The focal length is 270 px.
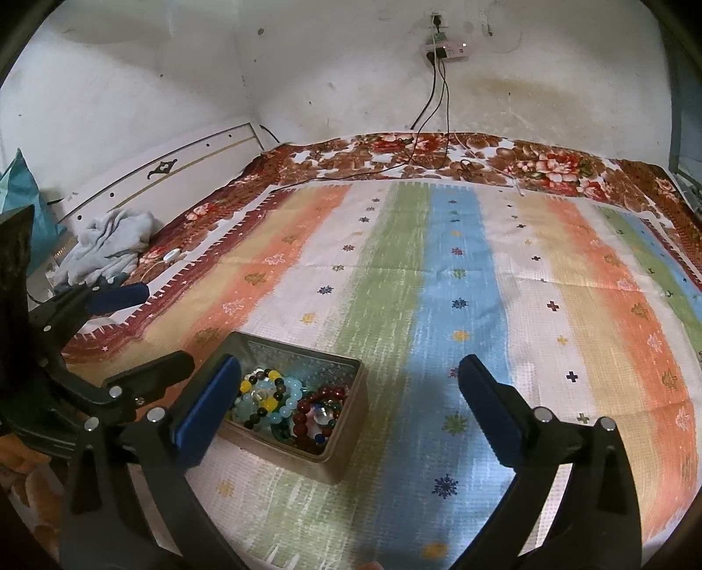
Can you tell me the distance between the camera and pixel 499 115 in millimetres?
800

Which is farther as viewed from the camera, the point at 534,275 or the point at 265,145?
the point at 265,145

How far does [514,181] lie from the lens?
679 millimetres

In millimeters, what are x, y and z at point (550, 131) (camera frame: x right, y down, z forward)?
(809, -617, 732)

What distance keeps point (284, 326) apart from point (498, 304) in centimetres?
28.6

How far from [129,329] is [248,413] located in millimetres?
319

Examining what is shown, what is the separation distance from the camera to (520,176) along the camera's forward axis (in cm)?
70.4

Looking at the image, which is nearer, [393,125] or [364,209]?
[364,209]

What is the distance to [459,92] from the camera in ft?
2.646

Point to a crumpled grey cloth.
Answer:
[110, 246]

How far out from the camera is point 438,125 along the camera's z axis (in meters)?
0.936

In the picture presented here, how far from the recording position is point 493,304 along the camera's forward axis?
0.320m

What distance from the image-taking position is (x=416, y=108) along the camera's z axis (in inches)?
36.36

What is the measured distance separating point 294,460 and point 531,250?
1.536 ft

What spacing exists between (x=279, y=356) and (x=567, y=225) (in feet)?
2.067

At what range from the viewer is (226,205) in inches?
30.97

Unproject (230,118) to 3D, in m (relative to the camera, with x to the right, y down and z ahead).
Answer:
(-0.587, -0.801, 1.032)

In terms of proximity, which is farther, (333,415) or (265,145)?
(265,145)
